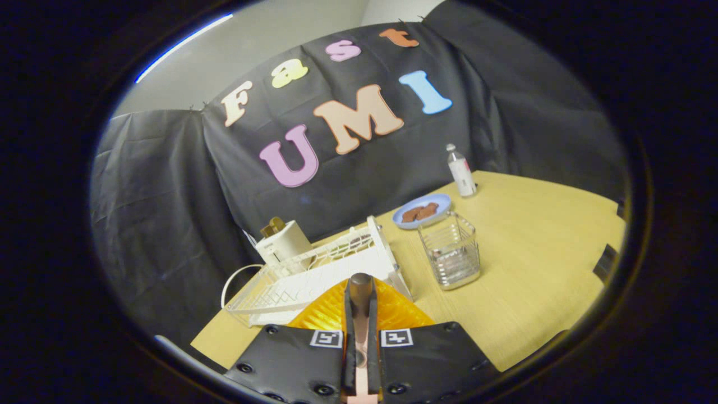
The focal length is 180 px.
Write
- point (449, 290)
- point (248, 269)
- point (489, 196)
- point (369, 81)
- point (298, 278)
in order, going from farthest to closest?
point (248, 269) → point (369, 81) → point (489, 196) → point (298, 278) → point (449, 290)

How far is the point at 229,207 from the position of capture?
0.887 metres

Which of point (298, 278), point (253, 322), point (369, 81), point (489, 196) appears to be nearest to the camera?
point (253, 322)

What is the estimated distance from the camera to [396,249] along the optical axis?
1.509 ft

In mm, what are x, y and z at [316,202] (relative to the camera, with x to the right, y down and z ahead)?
(-228, -40, 876)

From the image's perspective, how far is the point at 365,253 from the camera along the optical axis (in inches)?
18.97

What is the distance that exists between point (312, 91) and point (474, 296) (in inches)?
43.59

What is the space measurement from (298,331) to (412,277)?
0.973ft

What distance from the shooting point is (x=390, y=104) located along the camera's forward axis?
750 millimetres

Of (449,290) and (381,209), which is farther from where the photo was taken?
(381,209)

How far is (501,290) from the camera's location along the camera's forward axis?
17.9 cm

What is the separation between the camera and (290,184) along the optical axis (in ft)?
2.825

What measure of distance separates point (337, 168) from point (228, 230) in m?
0.741

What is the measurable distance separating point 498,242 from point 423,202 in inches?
15.19

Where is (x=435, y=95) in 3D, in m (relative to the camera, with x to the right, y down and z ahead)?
(0.359, -0.659, 0.699)

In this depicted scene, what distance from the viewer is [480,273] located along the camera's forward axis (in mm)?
241

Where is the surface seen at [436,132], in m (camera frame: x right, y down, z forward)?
(0.342, -0.418, 0.748)

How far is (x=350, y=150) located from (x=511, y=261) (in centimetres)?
78.4

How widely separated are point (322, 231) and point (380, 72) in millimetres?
1028

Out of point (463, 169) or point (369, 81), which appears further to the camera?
point (369, 81)

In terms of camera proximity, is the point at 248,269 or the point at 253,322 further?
the point at 248,269

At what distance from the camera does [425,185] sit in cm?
81.2

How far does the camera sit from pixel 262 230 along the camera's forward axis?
54.9 centimetres
